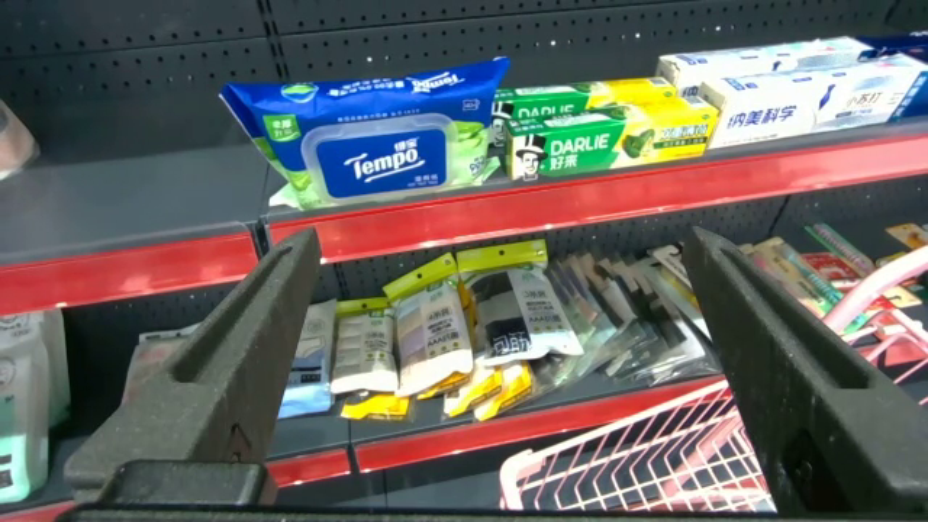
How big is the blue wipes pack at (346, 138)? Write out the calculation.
Actual size: about 18.2 cm
Edge pixels: (258, 147), (489, 125)
Apparent size = sqrt((489 - 258)^2 + (147 - 125)^2) = 232 px
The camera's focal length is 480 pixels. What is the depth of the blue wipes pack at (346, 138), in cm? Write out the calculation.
Depth = focal length * actual size / apparent size = 480 * 18.2 / 232 = 37.7 cm
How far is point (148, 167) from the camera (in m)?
0.467
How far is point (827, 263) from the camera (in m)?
1.036
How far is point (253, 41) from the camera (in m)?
0.564
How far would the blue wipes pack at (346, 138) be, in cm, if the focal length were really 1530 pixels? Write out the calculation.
Depth = focal length * actual size / apparent size = 1530 * 18.2 / 232 = 120.0 cm
